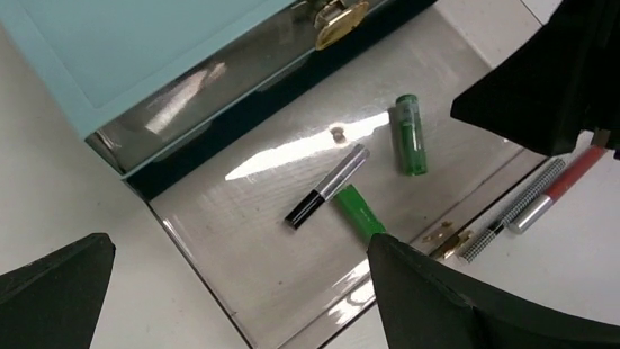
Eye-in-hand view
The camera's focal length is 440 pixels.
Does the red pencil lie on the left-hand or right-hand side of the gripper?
right

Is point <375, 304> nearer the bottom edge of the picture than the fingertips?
yes

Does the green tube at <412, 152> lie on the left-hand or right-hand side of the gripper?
right

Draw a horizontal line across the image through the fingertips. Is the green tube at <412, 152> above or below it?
above

